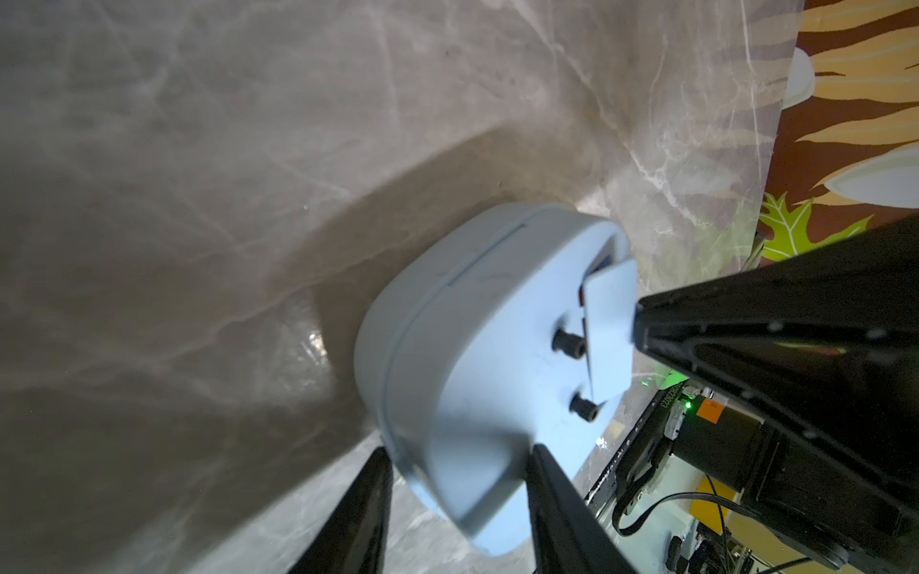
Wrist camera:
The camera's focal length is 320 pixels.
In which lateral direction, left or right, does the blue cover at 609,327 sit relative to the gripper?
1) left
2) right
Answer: 2
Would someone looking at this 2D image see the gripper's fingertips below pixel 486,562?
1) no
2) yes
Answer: 1
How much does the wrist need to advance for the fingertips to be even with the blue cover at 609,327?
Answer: 2.2 centimetres
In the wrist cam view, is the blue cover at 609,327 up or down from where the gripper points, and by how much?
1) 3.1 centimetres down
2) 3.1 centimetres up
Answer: 2
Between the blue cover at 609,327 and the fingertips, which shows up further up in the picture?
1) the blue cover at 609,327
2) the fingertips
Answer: 1
